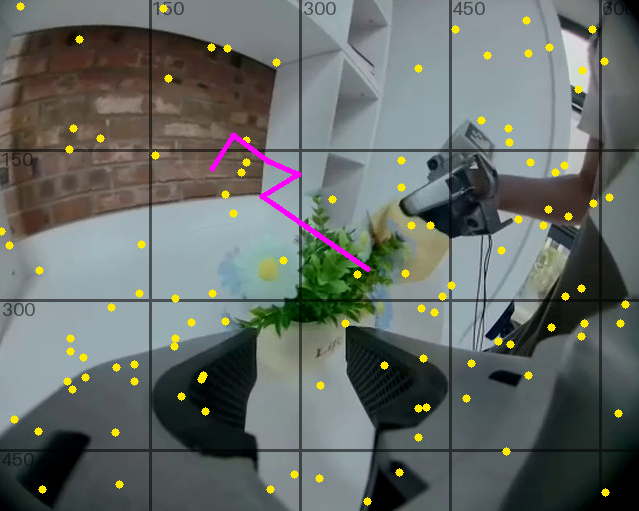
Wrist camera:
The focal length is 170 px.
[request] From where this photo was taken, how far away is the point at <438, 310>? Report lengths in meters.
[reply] 0.336 meters
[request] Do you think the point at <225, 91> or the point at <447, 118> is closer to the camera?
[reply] the point at <225, 91>
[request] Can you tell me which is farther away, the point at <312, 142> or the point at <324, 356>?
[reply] the point at <312, 142>
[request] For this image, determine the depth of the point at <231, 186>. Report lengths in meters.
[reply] 0.527 meters
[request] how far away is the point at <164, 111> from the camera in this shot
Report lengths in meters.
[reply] 0.258 meters
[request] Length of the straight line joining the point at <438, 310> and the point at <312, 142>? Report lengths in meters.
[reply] 0.485 meters
